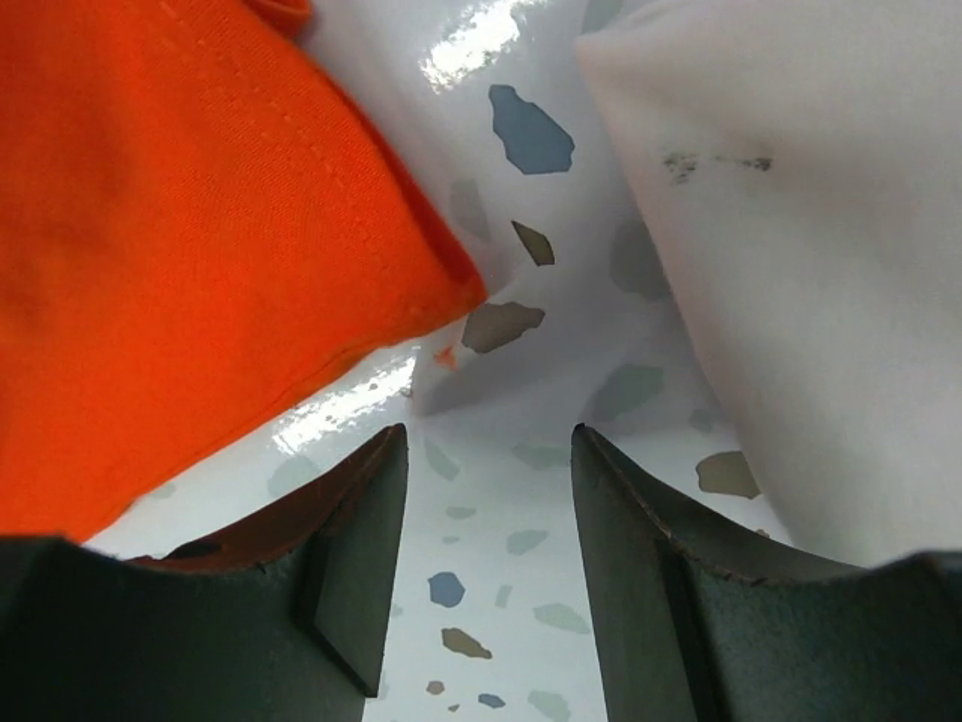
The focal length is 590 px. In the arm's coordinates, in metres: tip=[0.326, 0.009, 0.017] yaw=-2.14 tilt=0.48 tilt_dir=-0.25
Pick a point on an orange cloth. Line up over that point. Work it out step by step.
Orange cloth: pixel (215, 236)
Where the gripper would land: (492, 426)
Error right in the image ≈ -0.065 m
Error up in the image ≈ 0.050 m
Image right, in the arm's axes = (cos(yaw), sin(yaw)) = (cos(-2.14), sin(-2.14)) = (-0.539, -0.842)
Image up, in the arm's axes = (-sin(yaw), cos(yaw)) = (0.842, -0.539)
Move = error right * image right + error up * image up = -0.065 * (-0.539, -0.842) + 0.050 * (0.842, -0.539) = (0.077, 0.028) m
Goal = tip + move = (0.326, 0.009) + (0.077, 0.028) = (0.403, 0.037) m
Distance to move = sqrt(0.077^2 + 0.028^2) = 0.082 m
Already lined up (within 0.02 m)? 0.082 >= 0.02, so no
